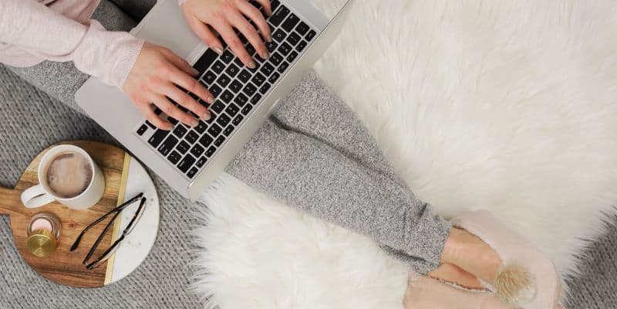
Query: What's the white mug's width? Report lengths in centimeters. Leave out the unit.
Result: 9.0
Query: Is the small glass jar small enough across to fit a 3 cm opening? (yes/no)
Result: No
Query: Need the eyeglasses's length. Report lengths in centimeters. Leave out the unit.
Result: 13.5
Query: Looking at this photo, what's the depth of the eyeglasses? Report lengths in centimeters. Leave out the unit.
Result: 102.7
